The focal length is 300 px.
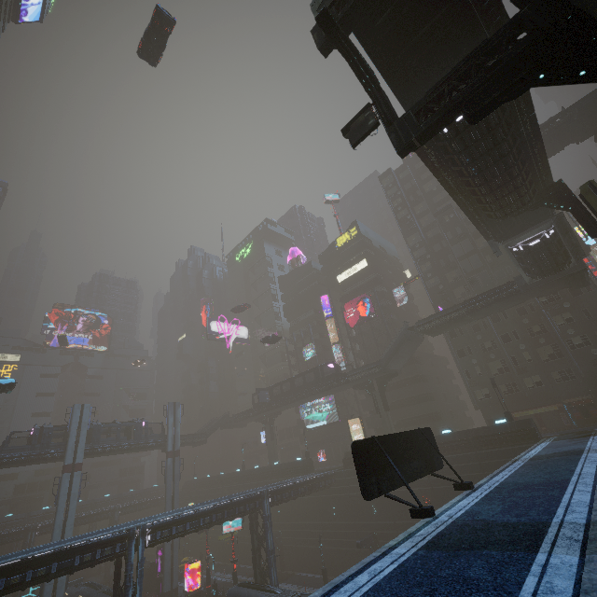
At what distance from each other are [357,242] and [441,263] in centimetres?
1811

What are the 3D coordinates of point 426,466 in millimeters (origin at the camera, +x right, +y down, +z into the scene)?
(6365, 8355, 14812)

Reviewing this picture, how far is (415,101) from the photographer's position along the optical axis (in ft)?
51.2

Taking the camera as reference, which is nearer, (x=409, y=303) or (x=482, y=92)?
(x=482, y=92)

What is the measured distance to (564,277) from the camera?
3050 cm

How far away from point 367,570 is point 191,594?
48.1 metres

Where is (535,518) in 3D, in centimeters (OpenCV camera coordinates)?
(681, 630, 856)

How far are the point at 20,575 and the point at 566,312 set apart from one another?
184 ft

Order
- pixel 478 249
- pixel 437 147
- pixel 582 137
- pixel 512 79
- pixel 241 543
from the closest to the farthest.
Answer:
pixel 512 79 → pixel 437 147 → pixel 582 137 → pixel 478 249 → pixel 241 543

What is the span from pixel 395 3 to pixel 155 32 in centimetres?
2233

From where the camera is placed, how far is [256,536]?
1310 inches

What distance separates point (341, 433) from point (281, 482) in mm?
20952

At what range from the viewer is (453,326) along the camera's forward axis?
3931 centimetres

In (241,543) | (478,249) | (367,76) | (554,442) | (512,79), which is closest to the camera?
(512,79)

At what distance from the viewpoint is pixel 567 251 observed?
2794cm

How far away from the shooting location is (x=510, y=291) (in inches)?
1300

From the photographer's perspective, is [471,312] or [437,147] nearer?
[437,147]

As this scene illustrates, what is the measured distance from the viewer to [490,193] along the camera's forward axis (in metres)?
19.9

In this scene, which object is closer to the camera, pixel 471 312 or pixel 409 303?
pixel 471 312

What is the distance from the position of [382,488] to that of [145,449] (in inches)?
2026

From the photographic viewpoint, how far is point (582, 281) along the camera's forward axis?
102 feet

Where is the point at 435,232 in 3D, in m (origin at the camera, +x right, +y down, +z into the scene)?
(23.81, -11.46, 52.00)

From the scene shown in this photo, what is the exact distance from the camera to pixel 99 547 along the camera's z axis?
23.1m
